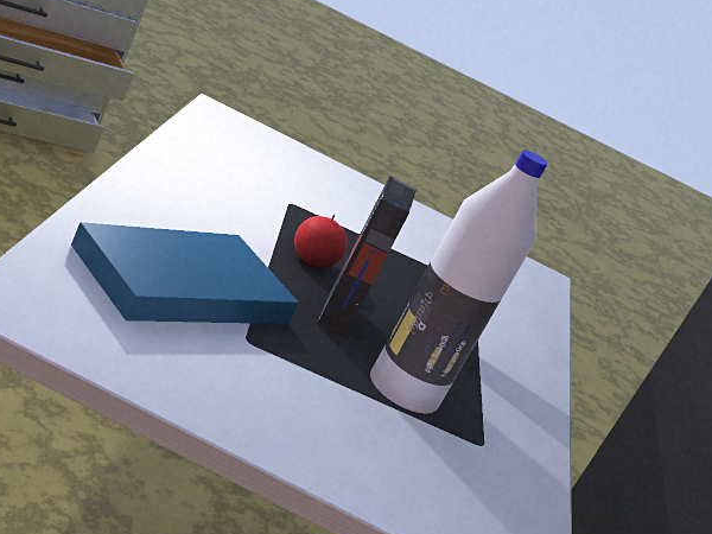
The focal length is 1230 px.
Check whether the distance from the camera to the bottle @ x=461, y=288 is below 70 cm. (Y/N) N.
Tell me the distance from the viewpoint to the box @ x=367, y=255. 142 cm.
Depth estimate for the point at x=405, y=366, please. 137 cm.
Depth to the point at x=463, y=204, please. 132 cm.
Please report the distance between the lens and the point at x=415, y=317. 136 cm.
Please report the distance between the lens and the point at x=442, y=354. 135 cm.
